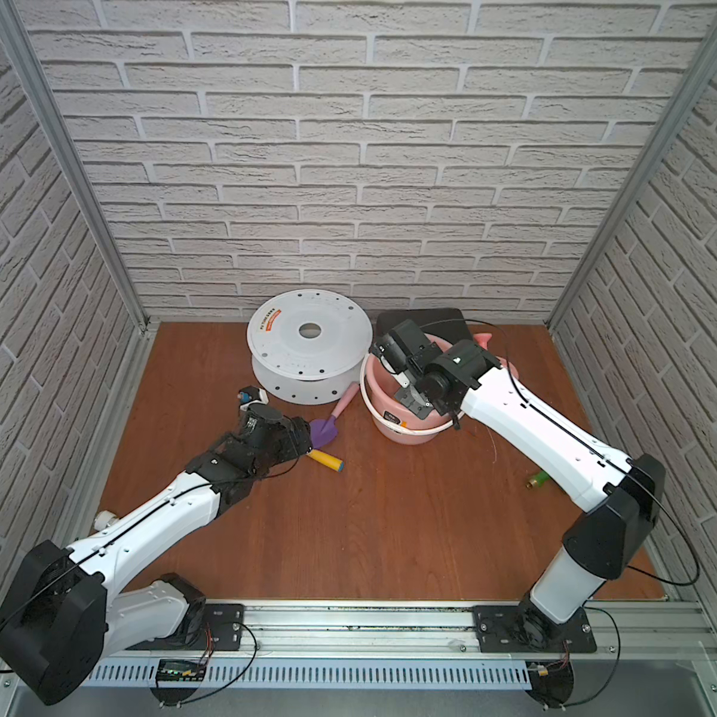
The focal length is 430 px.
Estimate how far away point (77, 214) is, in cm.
95.7
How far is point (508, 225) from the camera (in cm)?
103.6
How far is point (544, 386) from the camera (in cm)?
110.7
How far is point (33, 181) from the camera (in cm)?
80.8
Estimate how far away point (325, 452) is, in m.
0.957
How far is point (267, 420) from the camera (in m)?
0.642
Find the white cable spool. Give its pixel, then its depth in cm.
(306, 348), 104.6 cm
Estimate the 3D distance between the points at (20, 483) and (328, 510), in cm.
57.6
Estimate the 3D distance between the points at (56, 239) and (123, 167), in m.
0.209
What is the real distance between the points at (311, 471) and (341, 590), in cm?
24.2
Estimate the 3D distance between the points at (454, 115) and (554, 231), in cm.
39.8
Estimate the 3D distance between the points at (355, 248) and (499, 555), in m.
0.751
